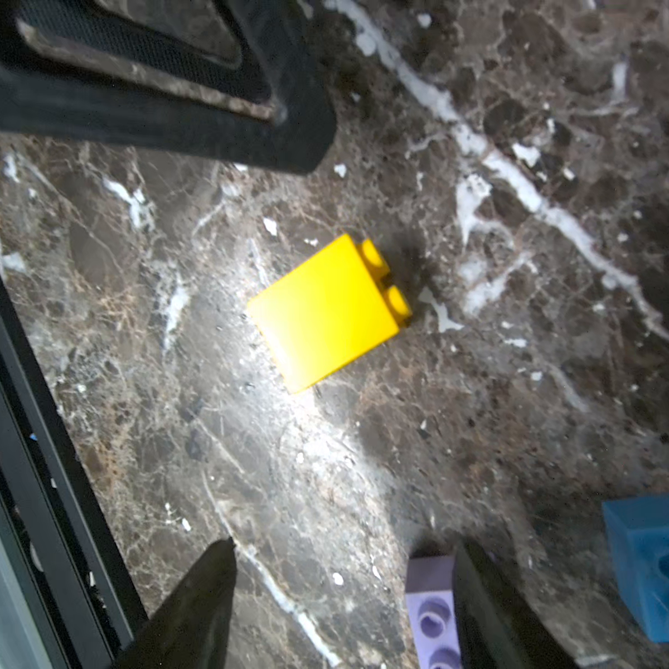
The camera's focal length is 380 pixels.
The lateral correction needed for the lilac brick at pixel (x=428, y=579) is to the right.
To line the gripper up with the large yellow plastic brick at pixel (x=328, y=312), it needs to move 0.3 cm to the left.
The forward distance from the fingertips along the gripper's pointing direction to the large yellow plastic brick at pixel (x=328, y=312) is 4.4 cm.
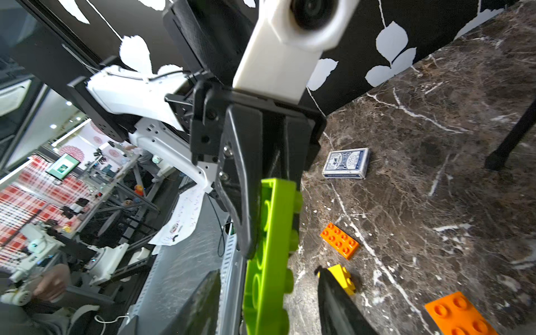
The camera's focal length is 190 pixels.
The lateral correction needed for the orange oblong studded brick at pixel (x=345, y=244) is to the right.
The forward distance from the fingertips along the gripper's pointing direction to the orange oblong studded brick at pixel (x=345, y=244) is 17.8 cm.
